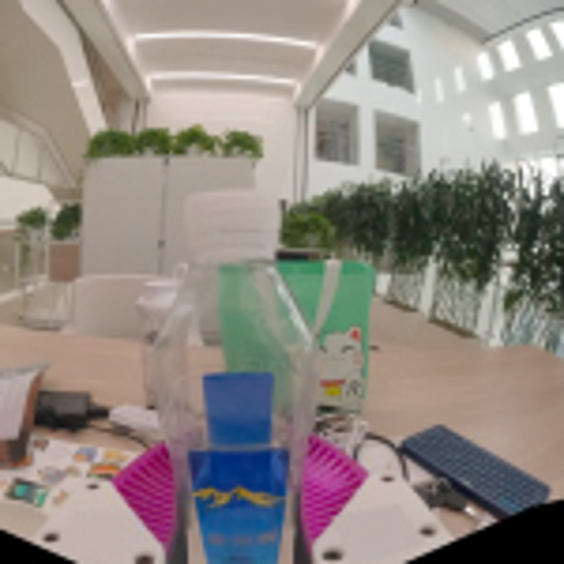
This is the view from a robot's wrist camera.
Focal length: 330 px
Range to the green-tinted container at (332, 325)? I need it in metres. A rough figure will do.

0.5 m.

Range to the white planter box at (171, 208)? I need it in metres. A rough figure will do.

2.6 m.

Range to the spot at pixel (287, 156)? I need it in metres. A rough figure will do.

6.7 m.

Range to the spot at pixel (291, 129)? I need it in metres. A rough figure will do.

6.6 m.

